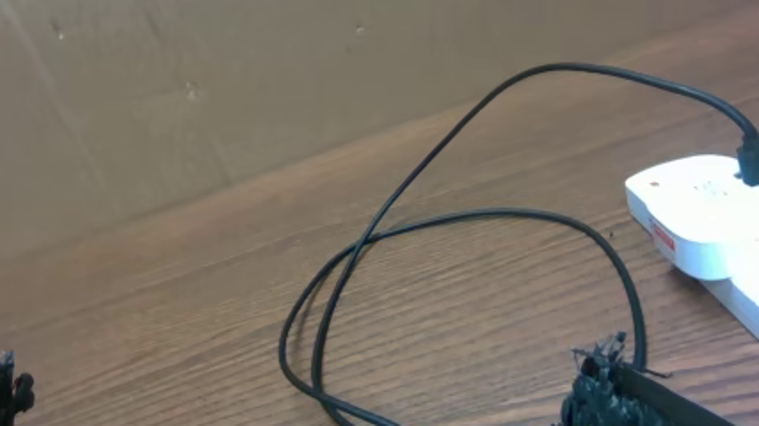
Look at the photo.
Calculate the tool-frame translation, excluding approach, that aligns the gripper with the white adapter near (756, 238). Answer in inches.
right: 8.1, down: 2.5
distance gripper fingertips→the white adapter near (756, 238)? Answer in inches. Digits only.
10.3
